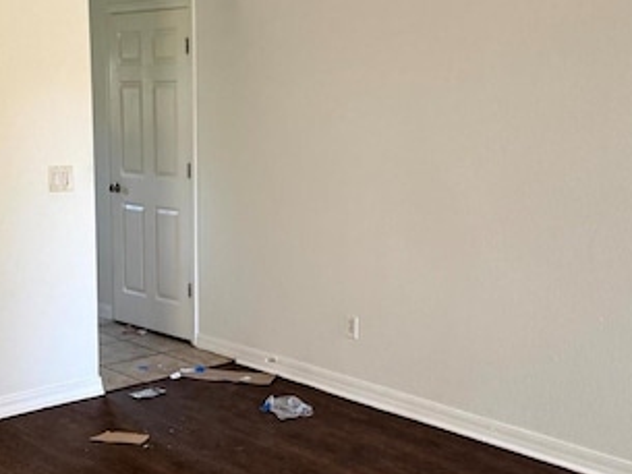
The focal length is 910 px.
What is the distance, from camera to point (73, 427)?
13.7 ft

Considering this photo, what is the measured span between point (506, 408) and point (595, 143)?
1.23 m

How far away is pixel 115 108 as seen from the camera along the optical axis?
19.7 ft

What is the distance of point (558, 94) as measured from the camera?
146 inches

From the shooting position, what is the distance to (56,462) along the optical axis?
3780mm

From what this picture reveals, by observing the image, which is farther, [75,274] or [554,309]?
[75,274]

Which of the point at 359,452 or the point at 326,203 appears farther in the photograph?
the point at 326,203

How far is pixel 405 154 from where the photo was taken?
4.29 m

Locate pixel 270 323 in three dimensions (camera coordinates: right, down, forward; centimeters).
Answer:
(-26, 49, 510)

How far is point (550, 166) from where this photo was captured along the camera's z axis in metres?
3.75

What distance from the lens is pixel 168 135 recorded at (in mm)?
5562

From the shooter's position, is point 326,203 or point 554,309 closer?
point 554,309

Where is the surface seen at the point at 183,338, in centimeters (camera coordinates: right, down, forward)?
(-84, 64, 569)

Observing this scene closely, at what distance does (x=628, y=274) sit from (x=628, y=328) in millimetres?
213

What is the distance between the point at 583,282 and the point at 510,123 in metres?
0.73

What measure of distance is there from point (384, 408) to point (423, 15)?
1.90m

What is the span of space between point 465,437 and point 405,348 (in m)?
0.52

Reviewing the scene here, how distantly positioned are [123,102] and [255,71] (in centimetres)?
131

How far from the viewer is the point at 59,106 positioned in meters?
4.34

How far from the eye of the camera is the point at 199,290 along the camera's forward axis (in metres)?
5.51

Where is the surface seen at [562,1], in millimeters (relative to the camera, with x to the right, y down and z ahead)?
(984, -943, 3659)
